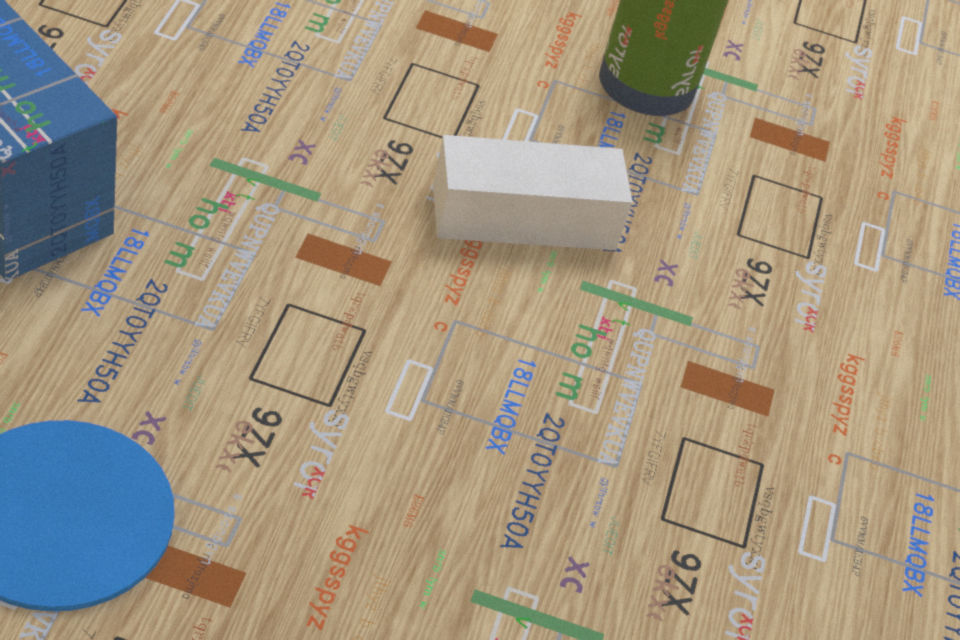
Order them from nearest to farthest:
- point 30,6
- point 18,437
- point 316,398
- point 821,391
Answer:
point 18,437
point 316,398
point 821,391
point 30,6

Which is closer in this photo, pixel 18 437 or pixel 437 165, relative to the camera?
pixel 18 437

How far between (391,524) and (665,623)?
129 millimetres

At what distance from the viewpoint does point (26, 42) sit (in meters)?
0.83

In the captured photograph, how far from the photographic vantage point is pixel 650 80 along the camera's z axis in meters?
0.98

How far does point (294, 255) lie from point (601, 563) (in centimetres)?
22.5

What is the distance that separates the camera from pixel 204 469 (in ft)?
2.57

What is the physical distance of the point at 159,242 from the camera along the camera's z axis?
34.27 inches

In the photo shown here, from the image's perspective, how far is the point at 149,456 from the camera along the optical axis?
778mm

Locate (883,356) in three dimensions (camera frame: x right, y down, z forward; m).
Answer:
(0.209, 0.019, 0.907)

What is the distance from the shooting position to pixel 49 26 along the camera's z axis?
96.3 cm

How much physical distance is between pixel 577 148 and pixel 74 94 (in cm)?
26.2

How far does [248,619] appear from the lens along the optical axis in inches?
29.00

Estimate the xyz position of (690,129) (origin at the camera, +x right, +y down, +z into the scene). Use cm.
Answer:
(12.0, -10.9, 100.1)

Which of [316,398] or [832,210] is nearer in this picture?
[316,398]

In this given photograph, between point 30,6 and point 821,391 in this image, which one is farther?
point 30,6

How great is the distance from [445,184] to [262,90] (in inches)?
5.32

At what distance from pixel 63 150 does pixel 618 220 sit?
284 millimetres

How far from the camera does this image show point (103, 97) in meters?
0.93

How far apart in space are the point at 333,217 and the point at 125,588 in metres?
0.25

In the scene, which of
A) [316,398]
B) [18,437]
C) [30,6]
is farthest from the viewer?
[30,6]

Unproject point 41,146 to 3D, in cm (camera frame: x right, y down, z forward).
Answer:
(-19.7, -7.8, 78.9)

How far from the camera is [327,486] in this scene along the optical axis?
79.0cm
